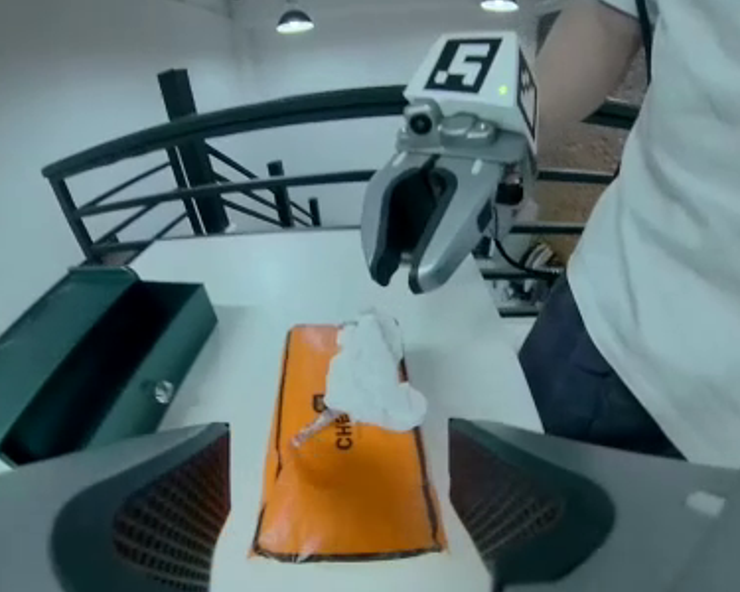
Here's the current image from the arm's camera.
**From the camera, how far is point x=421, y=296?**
around 0.364 m

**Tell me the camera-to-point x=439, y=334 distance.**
around 0.315 m

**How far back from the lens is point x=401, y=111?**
around 0.686 m

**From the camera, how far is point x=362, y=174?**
around 0.817 m

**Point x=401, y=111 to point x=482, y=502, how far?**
around 0.812 m

